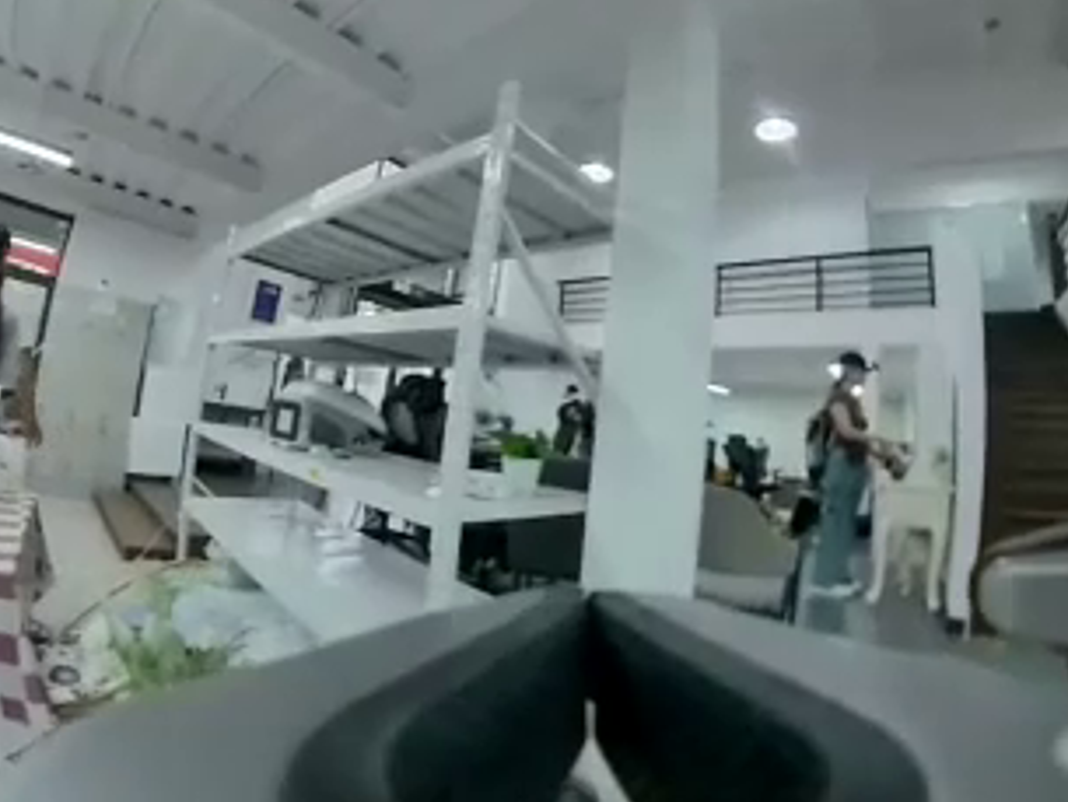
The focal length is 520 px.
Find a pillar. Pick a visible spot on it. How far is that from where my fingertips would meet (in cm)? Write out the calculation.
Where the fingertips would meet: at (619, 573), depth ≈ 11.0 cm
Pillar: at (663, 313), depth ≈ 138.8 cm
Forward = object depth − fingertip depth = 138.8 − 11.0 = 127.8 cm
Right of the fingertips ≈ 20.6 cm
Down from the fingertips ≈ -10.2 cm
Straight-line distance = √(forward² + right² + down²) = √(127.8² + 20.6² + (-10.2)²) = 129.9 cm
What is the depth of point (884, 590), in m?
3.050
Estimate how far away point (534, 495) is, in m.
1.369
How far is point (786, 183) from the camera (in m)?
7.681
